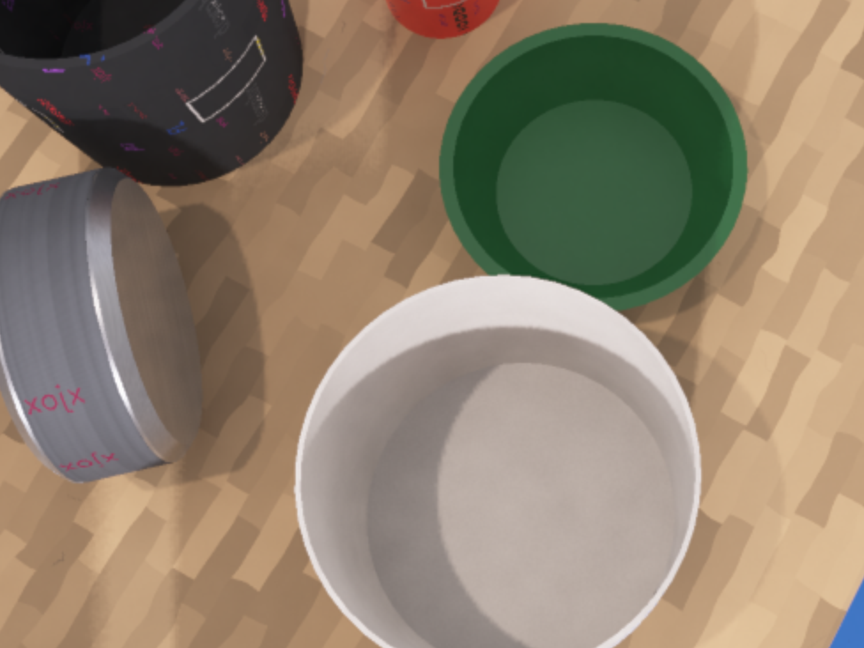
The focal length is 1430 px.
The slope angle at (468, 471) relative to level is 0°.
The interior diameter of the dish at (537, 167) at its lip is 8 centimeters.
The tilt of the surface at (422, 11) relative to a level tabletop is 90°.
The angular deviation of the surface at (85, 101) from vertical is 2°.
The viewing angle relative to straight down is 16°.
